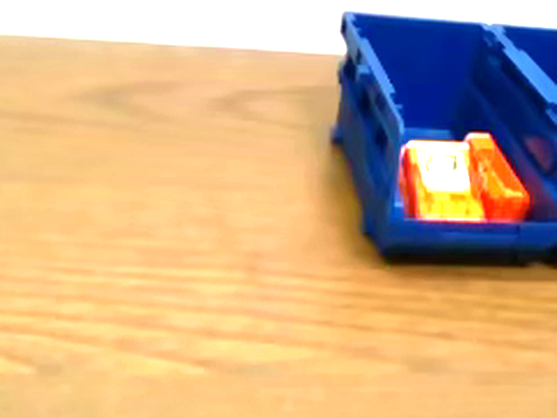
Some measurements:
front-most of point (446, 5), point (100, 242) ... point (100, 242)
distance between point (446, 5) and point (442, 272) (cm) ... 28
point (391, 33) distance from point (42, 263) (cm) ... 26
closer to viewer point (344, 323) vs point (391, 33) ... point (344, 323)
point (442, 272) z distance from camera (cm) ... 40
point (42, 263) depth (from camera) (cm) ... 37
